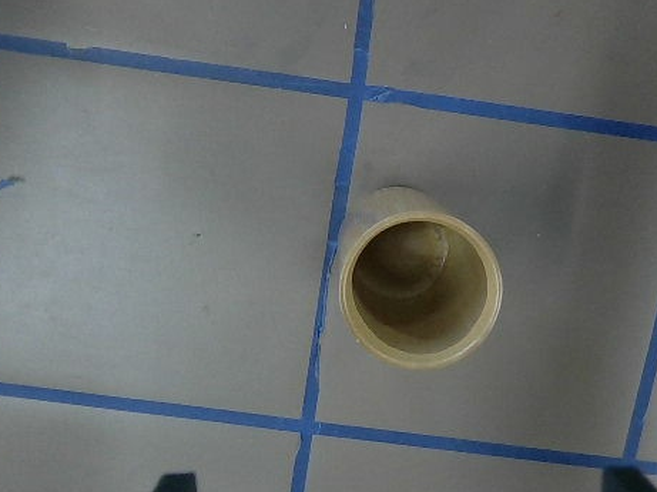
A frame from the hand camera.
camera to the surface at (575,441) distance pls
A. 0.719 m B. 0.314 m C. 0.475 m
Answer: C.
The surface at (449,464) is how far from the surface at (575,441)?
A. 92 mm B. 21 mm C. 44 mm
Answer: A.
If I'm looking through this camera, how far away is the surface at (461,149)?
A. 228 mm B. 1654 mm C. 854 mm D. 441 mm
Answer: D.
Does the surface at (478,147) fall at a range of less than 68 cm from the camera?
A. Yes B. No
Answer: A.
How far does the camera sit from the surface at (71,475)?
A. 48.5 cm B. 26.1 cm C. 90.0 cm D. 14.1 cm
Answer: A.
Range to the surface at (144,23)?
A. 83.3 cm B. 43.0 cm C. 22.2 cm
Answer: B.
